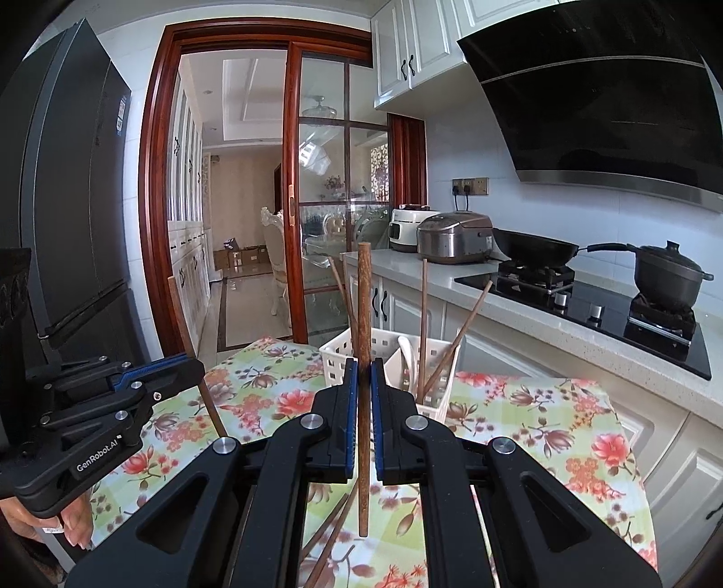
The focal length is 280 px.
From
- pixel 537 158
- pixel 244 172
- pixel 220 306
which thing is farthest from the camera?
pixel 244 172

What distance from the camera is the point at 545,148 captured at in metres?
0.74

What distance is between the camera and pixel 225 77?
6.148 ft

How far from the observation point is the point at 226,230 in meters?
5.23

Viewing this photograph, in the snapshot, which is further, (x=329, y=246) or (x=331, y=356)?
(x=329, y=246)

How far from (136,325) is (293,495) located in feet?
5.01

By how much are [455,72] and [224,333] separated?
263.9cm

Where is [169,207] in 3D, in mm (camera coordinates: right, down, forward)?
(-1266, -597, 1429)

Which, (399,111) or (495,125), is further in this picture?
(399,111)

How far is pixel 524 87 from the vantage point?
62.4 cm

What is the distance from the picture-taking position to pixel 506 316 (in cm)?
59.0

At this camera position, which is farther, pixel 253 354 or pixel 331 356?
pixel 253 354

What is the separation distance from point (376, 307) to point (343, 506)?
998 millimetres

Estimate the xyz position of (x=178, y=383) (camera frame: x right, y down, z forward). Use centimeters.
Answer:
(-10.8, 4.9, 13.1)

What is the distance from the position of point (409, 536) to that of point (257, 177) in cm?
620.2

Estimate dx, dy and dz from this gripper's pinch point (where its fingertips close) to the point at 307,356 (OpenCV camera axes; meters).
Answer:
(-0.125, 0.091, 0.471)

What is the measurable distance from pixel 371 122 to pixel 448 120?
1.561 feet

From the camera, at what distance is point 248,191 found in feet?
17.13

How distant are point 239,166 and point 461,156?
204.67 inches

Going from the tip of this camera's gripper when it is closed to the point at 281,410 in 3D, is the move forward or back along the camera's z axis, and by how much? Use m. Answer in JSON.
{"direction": "forward", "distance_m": 0.296}

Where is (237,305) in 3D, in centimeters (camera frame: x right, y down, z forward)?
(-155.6, 8.6, 318.7)

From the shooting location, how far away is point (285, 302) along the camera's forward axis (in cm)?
288.7

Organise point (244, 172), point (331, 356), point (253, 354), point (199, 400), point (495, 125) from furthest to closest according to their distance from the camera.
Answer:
point (244, 172) > point (495, 125) > point (253, 354) > point (199, 400) > point (331, 356)

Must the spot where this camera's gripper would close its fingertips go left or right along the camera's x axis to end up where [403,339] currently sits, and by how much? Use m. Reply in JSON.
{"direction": "right", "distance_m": 0.049}

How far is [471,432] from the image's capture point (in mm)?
359

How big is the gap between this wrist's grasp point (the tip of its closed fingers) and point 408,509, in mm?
237

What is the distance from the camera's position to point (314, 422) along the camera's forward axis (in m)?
0.08
